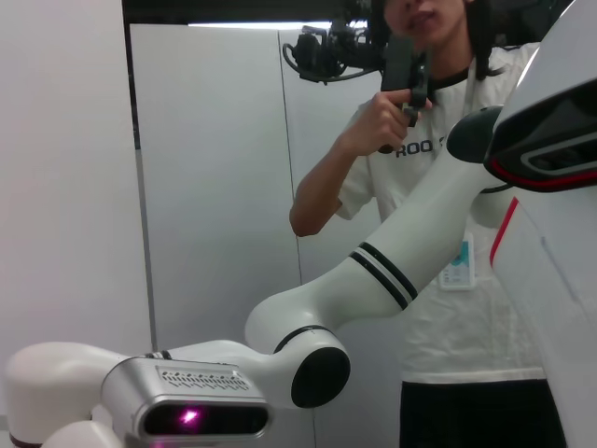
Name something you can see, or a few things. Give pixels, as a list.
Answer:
- person (439, 140)

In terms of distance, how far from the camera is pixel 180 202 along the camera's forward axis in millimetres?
1479

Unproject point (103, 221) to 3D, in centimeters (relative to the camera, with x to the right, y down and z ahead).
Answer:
(-28.4, -0.7, 85.9)

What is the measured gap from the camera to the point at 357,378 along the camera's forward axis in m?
1.51

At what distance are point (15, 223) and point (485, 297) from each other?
774 mm

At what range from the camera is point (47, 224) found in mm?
831

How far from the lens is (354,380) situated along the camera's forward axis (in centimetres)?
151.1

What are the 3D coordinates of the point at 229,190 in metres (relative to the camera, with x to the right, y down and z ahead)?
(-0.168, -0.094, 1.503)

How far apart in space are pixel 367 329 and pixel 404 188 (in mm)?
582

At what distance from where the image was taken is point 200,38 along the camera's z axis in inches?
59.95

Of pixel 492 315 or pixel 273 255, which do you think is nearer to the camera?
pixel 492 315

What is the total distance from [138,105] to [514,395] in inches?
43.41

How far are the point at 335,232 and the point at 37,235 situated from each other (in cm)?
86.9

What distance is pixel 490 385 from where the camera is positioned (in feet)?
3.35

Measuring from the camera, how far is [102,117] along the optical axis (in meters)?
0.86

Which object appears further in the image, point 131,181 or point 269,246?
point 269,246

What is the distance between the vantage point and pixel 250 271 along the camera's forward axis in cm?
149.9
